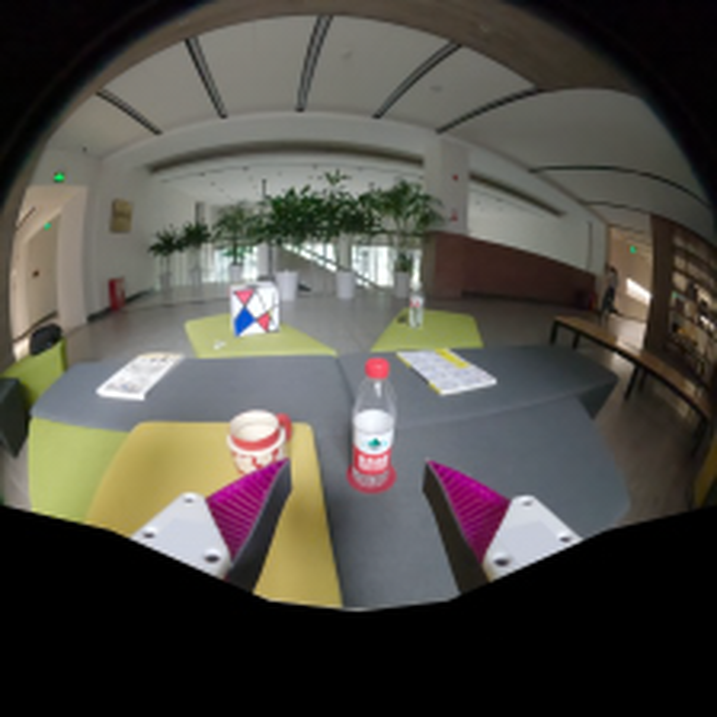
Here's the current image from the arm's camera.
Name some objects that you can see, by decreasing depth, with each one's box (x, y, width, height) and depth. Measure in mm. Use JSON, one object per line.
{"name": "green potted plant", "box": [179, 221, 32, 64], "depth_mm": 5035}
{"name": "green potted plant", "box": [147, 227, 32, 64], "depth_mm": 4779}
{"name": "green potted plant", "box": [375, 179, 70, 119], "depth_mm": 3860}
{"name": "green potted plant", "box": [336, 189, 45, 109], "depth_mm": 3802}
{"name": "green potted plant", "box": [317, 170, 45, 128], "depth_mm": 3683}
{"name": "green potted plant", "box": [256, 186, 64, 115], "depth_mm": 3456}
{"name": "green chair", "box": [371, 310, 112, 42], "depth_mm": 1475}
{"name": "plastic water bottle", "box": [410, 285, 16, 41], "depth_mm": 1394}
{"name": "green chair", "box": [186, 314, 150, 44], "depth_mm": 1165}
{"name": "colorful geometric patterned bag", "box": [230, 282, 48, 54], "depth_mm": 1157}
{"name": "yellow and white booklet", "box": [397, 349, 99, 45], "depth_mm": 928}
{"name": "white magazine", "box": [96, 352, 86, 48], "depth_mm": 770}
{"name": "plastic water bottle", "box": [349, 358, 48, 135], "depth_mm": 391}
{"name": "red and white mug", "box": [227, 410, 64, 64], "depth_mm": 365}

